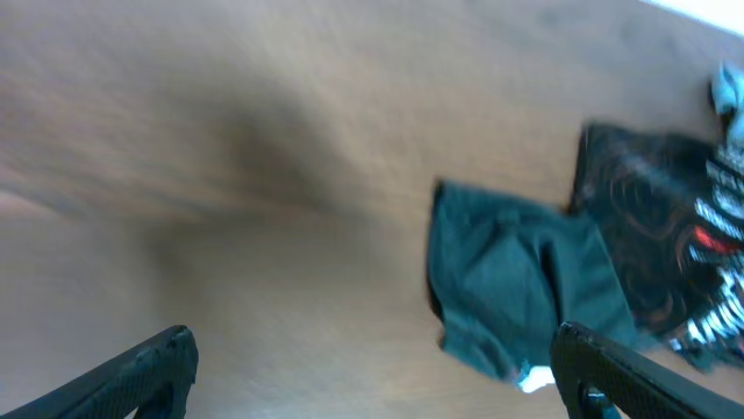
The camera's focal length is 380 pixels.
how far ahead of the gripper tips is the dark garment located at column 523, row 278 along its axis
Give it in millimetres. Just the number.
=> 164
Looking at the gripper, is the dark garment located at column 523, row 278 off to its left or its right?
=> right
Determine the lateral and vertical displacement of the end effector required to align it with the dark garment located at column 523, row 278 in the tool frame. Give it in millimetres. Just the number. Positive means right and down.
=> (113, 101)
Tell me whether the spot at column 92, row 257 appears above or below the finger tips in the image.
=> above
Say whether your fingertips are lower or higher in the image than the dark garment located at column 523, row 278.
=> lower
